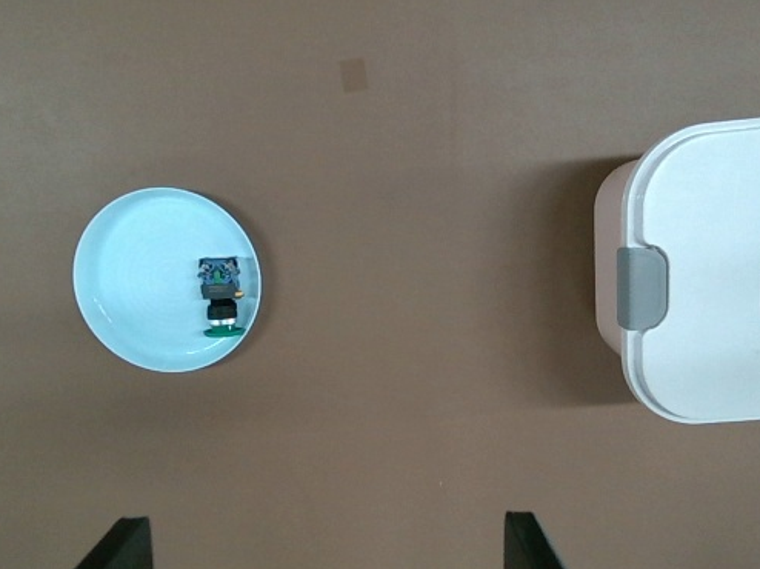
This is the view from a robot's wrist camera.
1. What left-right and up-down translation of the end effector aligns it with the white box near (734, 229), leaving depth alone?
Jog 11.2 in to the right and 3.5 in up.
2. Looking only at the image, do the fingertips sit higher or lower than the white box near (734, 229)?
The fingertips are lower in the image.
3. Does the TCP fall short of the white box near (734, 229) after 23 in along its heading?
No.
